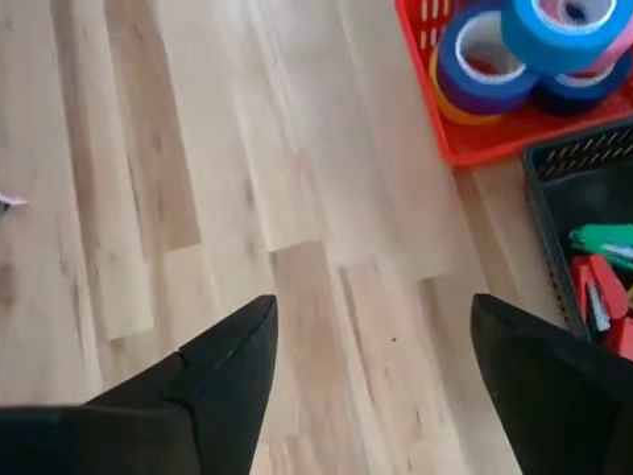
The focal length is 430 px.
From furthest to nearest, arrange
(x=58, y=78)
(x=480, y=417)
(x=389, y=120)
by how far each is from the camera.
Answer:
(x=58, y=78), (x=389, y=120), (x=480, y=417)

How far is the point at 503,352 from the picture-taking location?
86 millimetres

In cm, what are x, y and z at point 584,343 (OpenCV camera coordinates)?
(4.8, 1.9, 7.3)

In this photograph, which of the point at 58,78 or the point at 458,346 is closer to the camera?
the point at 458,346

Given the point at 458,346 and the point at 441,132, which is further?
the point at 458,346

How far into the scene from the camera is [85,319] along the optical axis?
0.306 meters

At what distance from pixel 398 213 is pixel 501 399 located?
0.203m

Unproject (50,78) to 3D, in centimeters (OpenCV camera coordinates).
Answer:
(-21.0, -12.6, 34.6)

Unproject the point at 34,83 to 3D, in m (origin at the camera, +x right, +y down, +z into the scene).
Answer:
(-0.223, -0.122, 0.347)

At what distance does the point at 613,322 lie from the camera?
0.235 m

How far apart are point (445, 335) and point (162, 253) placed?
0.657 ft

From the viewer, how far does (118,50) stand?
13.38 inches

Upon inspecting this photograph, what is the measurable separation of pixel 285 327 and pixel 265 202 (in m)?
0.087

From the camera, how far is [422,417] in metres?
0.259

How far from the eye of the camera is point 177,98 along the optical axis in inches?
12.78

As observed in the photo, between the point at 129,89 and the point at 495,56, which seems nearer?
the point at 495,56

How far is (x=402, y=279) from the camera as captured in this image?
0.275m

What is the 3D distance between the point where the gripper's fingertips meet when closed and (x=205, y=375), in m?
0.055

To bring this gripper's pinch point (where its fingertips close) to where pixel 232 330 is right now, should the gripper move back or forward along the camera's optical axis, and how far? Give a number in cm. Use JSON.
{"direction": "back", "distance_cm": 2.5}

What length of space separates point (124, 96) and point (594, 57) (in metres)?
0.316

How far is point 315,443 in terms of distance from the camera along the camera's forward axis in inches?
10.51

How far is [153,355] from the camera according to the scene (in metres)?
0.294

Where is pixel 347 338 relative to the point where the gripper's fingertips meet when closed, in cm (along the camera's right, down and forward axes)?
(0.4, 4.7, 16.6)

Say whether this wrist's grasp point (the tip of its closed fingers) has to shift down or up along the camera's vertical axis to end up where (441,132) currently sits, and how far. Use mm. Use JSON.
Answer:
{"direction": "up", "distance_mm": 76}

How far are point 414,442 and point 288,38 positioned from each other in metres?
0.293

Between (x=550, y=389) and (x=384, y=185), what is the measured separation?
8.89 inches

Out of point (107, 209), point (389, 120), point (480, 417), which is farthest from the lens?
point (107, 209)
